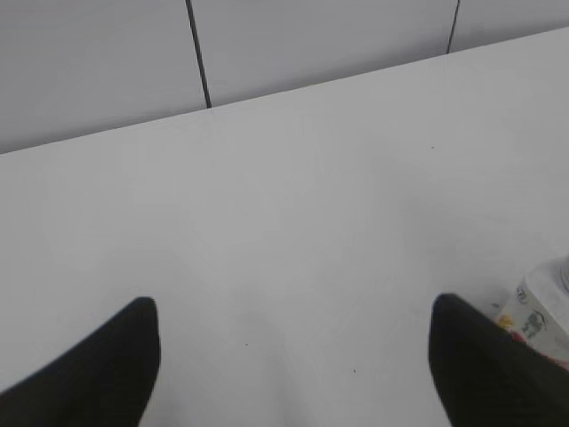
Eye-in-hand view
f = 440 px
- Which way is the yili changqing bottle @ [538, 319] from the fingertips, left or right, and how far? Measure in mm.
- Right 153 mm.
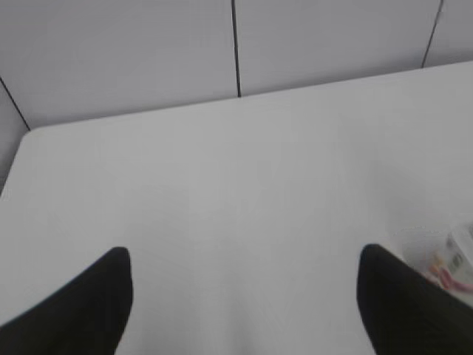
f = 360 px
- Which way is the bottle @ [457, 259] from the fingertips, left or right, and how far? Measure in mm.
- Right 203 mm.
